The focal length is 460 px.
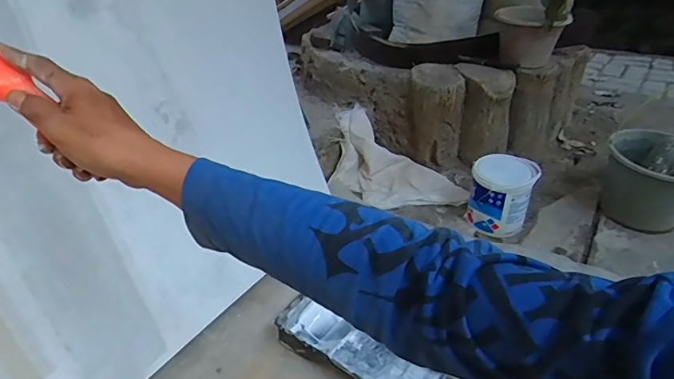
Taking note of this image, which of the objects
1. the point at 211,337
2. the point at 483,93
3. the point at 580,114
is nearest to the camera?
the point at 211,337

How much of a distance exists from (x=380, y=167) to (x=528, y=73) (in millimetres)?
614

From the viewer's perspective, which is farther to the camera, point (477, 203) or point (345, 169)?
point (345, 169)

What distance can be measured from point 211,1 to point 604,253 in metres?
1.210

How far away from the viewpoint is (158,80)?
2.993ft

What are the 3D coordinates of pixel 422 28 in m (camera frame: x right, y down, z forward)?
(0.323, -0.612, 1.744)

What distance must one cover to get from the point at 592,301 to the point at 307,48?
190.2cm

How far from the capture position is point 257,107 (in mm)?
1198

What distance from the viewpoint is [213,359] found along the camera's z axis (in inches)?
38.41

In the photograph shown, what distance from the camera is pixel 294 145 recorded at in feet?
4.213

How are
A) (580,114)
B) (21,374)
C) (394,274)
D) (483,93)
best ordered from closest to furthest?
1. (394,274)
2. (21,374)
3. (483,93)
4. (580,114)

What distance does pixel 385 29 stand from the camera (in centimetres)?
193.8

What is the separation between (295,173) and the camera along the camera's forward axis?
51.20 inches

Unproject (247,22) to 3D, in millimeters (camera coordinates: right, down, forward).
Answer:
(-214, -401, 1105)

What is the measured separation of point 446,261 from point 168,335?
31.16 inches

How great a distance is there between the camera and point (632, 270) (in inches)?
47.73

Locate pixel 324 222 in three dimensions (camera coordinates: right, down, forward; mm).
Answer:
(-10, 26, 353)

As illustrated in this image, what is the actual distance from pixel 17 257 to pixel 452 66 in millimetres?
1437

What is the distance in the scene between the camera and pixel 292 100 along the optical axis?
4.103ft

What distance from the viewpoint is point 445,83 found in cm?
156.2

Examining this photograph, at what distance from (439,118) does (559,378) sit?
141.4 centimetres

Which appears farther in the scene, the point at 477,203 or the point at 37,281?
the point at 477,203

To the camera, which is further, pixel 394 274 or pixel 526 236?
pixel 526 236
